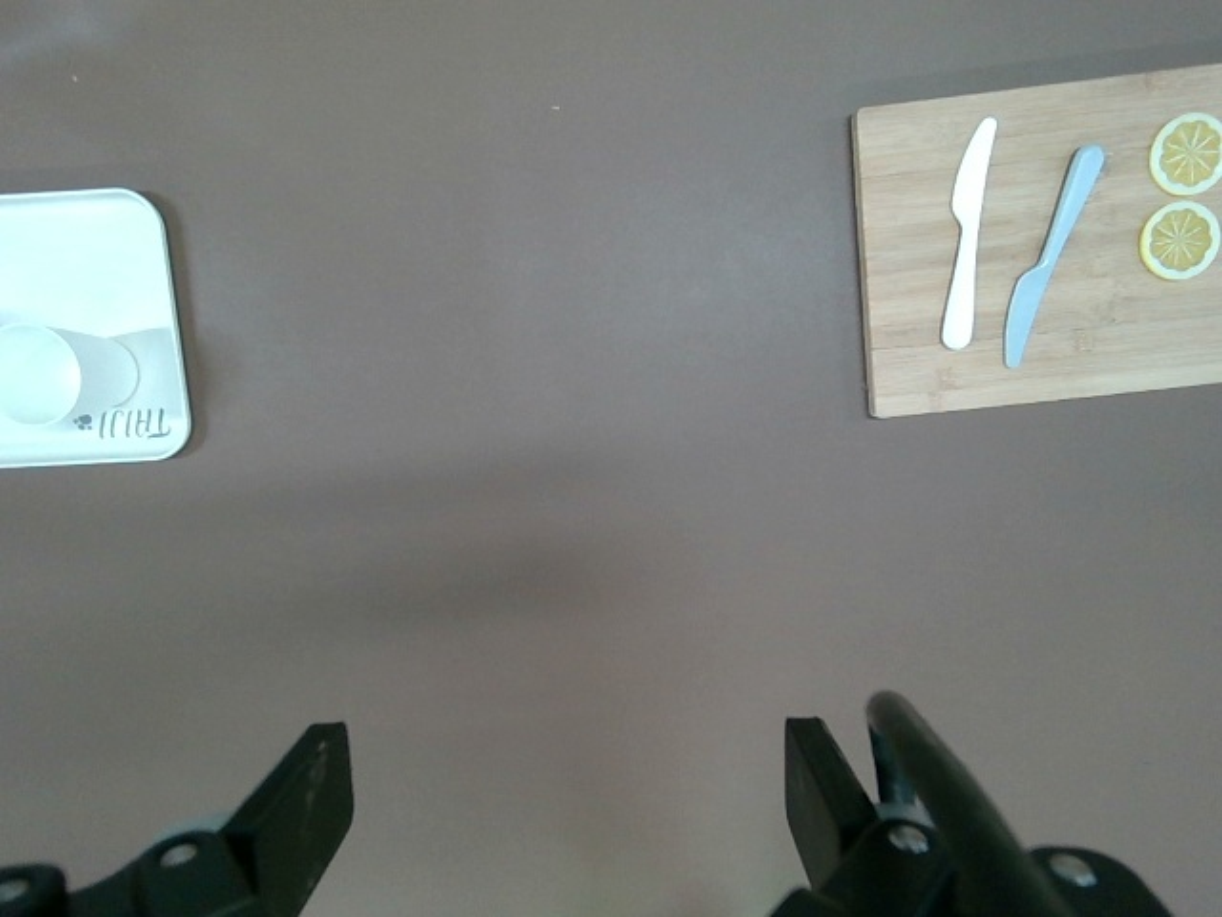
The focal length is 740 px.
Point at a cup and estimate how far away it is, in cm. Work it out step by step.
Position in the image: (48, 369)
Edges: (69, 331), (69, 415)
Size in the image = 415 - 331 = 84 px
True size ≈ 6.2 cm
Depth = focal length · true size / size in the image = 740 · 6.2 / 84 = 54.6 cm
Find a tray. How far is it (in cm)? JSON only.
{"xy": [115, 251], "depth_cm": 59.9}
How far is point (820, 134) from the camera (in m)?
0.577
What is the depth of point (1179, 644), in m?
0.628
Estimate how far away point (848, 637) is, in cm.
63.5
